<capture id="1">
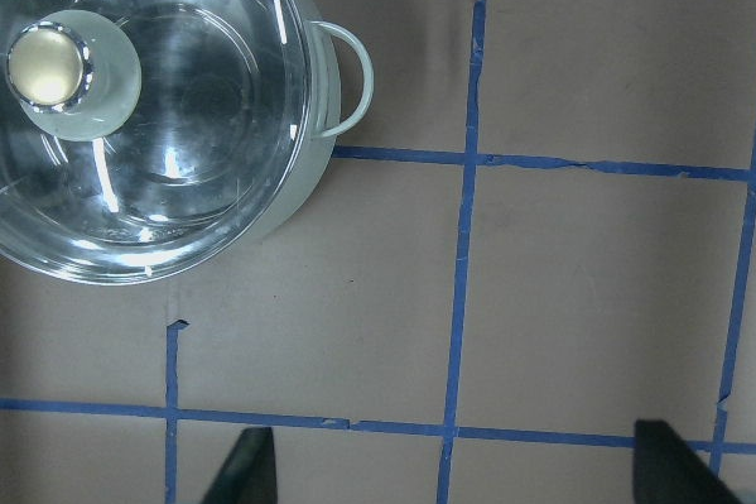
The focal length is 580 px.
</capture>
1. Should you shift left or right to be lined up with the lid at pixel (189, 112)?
left
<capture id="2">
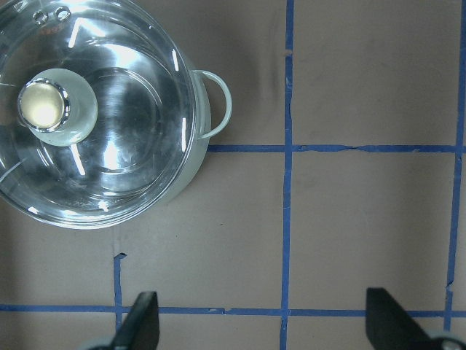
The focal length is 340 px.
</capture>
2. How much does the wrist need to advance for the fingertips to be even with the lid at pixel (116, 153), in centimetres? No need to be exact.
around 23 cm
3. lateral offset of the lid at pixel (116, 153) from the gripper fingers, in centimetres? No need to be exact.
15 cm left
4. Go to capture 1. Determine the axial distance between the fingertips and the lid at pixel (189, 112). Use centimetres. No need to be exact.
around 23 cm
